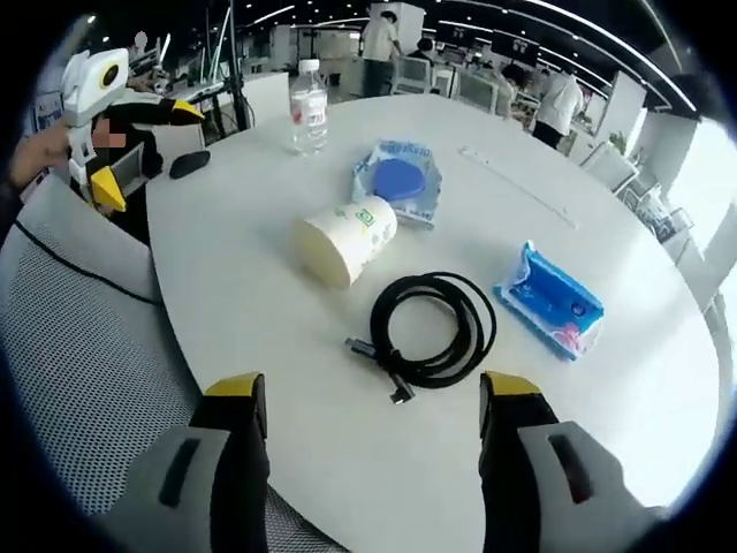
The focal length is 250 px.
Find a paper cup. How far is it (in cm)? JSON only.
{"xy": [344, 240], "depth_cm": 19.3}
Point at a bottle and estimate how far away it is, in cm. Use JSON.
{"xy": [310, 105], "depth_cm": 30.8}
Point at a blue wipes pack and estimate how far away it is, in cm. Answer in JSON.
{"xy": [551, 302], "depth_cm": 21.8}
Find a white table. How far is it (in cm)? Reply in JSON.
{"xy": [553, 176], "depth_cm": 47.6}
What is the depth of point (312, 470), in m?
0.130
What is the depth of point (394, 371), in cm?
17.5
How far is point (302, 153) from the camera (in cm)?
39.0
